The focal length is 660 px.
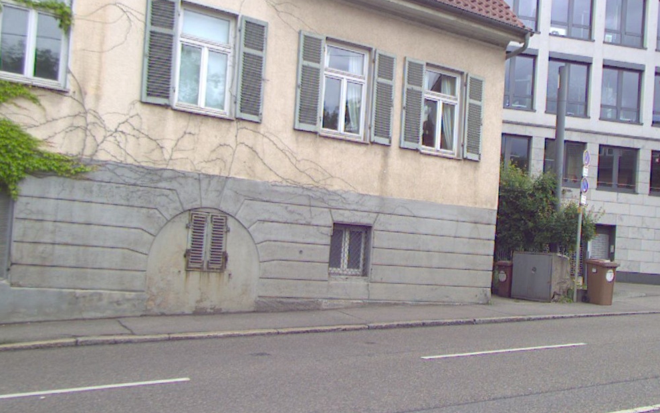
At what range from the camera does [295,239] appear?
1249 cm

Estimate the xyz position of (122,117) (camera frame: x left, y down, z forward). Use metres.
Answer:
(3.40, -1.39, 10.91)

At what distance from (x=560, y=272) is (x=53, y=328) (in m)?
11.7

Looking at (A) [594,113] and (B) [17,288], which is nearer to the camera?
(B) [17,288]

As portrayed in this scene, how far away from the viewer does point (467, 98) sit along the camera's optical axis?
14.6m

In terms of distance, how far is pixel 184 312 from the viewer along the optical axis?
11302 millimetres

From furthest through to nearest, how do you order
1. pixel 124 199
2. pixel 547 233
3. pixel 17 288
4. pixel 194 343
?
pixel 547 233 → pixel 124 199 → pixel 17 288 → pixel 194 343

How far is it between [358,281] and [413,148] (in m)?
2.94

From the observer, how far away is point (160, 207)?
443 inches

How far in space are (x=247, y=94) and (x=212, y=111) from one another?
720 mm

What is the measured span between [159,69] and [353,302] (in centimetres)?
554

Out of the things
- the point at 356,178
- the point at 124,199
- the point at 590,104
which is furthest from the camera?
the point at 590,104

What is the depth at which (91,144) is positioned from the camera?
10.6 metres

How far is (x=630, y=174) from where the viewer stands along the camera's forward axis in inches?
1202

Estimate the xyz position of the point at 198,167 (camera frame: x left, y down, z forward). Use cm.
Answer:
(228, -64, 1151)

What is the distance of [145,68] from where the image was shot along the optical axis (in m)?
11.1

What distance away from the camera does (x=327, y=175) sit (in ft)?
42.2

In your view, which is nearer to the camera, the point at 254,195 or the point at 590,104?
the point at 254,195

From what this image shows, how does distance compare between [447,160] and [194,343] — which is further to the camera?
[447,160]

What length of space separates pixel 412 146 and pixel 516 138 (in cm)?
1978

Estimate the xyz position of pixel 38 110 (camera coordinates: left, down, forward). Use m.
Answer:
(4.49, -1.42, 10.31)

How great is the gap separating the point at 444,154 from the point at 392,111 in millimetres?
1547

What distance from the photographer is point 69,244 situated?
10510mm
